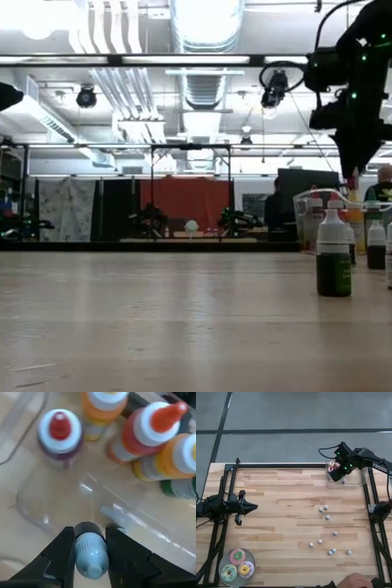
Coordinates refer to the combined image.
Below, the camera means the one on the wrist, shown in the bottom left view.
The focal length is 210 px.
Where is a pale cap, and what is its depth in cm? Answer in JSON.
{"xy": [91, 558], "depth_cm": 9.0}
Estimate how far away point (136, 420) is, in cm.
14.8
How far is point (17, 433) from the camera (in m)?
0.23
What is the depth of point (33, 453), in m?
0.23
